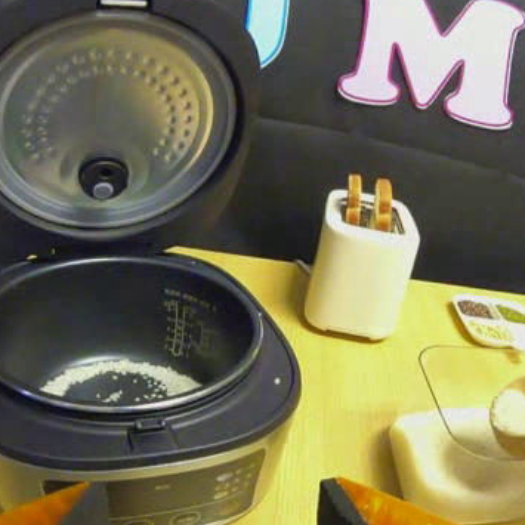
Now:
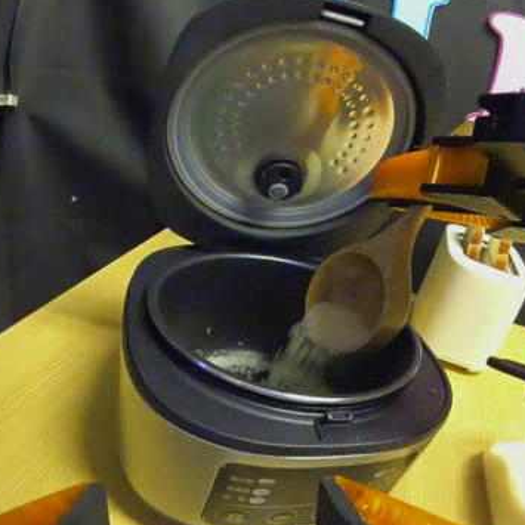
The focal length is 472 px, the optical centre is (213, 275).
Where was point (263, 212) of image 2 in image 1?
[97, 213]
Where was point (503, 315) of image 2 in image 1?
[396, 278]
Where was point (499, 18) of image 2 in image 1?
out of view
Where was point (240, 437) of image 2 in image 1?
[52, 454]
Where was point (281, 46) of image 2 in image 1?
[72, 43]
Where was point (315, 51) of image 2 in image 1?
[108, 41]
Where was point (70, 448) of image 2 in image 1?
out of view
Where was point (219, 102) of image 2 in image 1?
[22, 111]
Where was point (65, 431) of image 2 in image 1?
out of view
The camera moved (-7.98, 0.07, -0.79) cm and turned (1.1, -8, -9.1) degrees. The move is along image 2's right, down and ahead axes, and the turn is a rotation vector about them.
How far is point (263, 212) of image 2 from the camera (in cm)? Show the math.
Same point in image 1: (97, 213)
Lens distortion: too large to triangulate
Depth by eye ≈ 41.9 cm
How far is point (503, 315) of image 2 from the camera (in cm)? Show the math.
Same point in image 1: (396, 278)
Lens distortion: too large to triangulate
Depth by eye ≈ 53.5 cm
